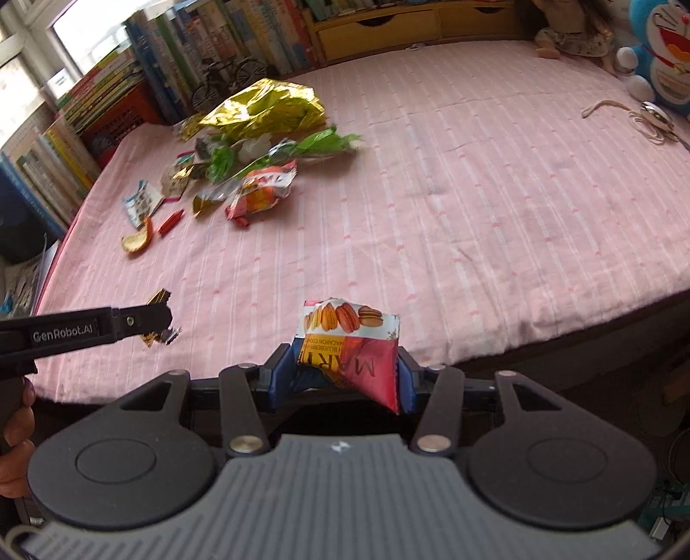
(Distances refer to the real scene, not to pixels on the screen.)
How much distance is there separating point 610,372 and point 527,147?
731 millimetres

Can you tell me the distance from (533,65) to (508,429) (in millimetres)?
584

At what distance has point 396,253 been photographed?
10.20 inches

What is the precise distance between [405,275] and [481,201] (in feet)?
0.33

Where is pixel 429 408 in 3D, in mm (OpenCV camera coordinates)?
(21, 33, 71)

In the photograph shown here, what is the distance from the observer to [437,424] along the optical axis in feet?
0.21

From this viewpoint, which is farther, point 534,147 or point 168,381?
point 534,147

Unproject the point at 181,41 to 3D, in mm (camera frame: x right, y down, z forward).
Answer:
(-326, -475, 467)

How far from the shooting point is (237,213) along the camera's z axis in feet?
1.05

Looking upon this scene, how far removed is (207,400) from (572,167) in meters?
0.36

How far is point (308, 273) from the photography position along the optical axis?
0.27 meters

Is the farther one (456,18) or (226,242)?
(456,18)

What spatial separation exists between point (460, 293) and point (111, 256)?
0.46m

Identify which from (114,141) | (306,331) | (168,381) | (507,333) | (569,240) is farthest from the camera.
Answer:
(114,141)

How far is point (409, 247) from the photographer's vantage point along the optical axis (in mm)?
259

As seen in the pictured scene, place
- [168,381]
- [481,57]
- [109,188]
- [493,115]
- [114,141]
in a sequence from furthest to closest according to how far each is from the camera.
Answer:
[114,141], [109,188], [481,57], [493,115], [168,381]

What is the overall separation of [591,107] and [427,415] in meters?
0.48

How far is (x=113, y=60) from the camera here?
0.43m

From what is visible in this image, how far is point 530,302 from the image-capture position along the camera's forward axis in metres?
0.20

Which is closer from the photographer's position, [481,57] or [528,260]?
[528,260]

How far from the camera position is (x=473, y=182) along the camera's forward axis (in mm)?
278

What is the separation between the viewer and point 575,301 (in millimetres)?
192

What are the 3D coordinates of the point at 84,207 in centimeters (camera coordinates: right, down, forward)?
(-46.0, -11.9, 43.1)
